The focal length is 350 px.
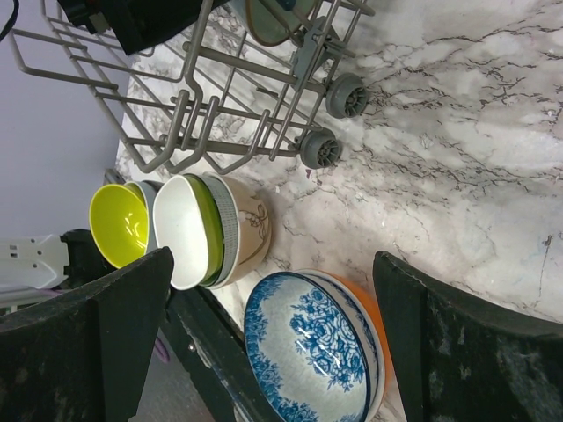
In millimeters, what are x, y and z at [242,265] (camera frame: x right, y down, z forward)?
(-39, 47, 318)

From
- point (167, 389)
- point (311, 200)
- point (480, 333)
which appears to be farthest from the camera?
point (167, 389)

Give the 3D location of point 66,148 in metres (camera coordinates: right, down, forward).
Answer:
(-0.443, -0.133, 0.693)

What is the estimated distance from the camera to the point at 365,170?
28.6cm

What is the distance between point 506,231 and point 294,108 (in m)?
0.158

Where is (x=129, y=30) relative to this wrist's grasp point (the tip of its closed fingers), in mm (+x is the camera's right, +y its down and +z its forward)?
(-67, -106, 12)

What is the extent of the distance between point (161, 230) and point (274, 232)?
12.0 centimetres

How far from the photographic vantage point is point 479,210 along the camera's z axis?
0.223 m

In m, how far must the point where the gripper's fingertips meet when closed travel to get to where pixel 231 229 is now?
0.159

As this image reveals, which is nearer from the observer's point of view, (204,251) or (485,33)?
(485,33)

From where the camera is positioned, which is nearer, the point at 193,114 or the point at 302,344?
the point at 193,114

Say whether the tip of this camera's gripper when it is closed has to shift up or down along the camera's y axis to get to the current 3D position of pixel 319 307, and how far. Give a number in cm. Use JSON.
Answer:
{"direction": "down", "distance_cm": 5.7}

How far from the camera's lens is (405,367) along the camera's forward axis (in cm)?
10.9

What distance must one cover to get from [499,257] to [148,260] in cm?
20.6

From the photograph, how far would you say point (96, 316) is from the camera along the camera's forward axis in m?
0.090

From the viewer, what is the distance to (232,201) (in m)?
0.312

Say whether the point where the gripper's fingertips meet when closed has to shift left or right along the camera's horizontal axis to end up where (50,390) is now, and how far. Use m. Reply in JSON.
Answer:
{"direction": "left", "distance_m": 0.044}

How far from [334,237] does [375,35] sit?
0.172 m

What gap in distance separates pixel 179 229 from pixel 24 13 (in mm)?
509

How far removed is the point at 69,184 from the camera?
0.730 m

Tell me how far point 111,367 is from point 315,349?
216 mm

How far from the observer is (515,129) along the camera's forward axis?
0.684 feet

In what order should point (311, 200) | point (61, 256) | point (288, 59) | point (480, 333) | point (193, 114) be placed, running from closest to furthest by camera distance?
1. point (480, 333)
2. point (193, 114)
3. point (311, 200)
4. point (288, 59)
5. point (61, 256)

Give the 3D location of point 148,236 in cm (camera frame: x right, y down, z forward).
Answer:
(-15.6, 2.6, 39.4)

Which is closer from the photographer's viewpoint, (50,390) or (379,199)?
(50,390)

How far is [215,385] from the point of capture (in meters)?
0.450

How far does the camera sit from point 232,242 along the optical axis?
0.303 meters
